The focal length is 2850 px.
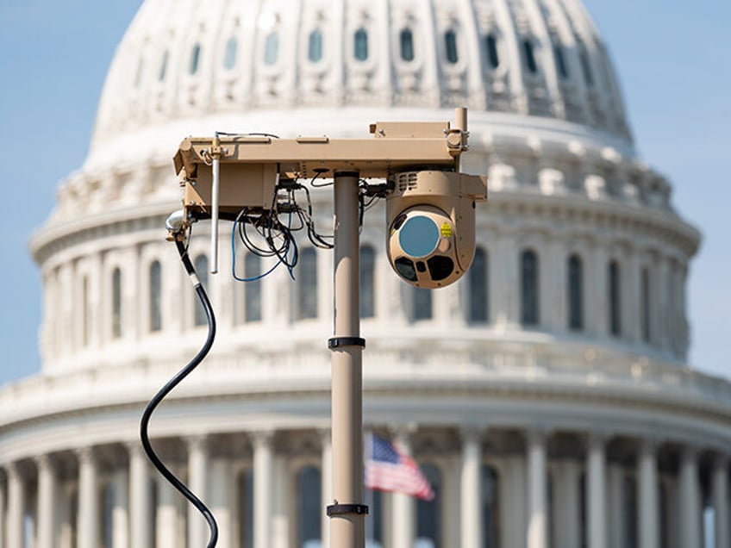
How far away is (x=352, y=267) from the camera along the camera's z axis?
819 inches

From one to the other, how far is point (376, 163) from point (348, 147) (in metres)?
0.25

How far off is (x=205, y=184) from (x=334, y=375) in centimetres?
169

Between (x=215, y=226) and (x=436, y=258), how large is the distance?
1.61 m

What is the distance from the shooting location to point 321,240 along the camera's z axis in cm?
2150

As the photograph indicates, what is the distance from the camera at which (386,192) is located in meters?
21.0

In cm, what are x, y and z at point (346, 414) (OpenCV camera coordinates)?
(-14, 101, 2058)

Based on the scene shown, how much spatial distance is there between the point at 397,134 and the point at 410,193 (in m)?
0.62

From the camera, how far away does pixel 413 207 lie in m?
20.5

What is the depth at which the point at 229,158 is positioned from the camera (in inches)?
812

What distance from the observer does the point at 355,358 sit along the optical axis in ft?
68.1

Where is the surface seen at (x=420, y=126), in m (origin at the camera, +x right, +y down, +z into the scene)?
(0.41, -1.10, 21.11)

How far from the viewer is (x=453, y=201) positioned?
20.7 metres

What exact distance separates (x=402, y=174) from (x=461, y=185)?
1.49 feet

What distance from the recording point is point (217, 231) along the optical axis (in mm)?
20797

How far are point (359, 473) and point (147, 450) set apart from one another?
1595 millimetres

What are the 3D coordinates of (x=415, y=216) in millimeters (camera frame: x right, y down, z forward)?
(354, -410, 20375)

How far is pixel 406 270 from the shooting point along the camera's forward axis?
20.7 metres
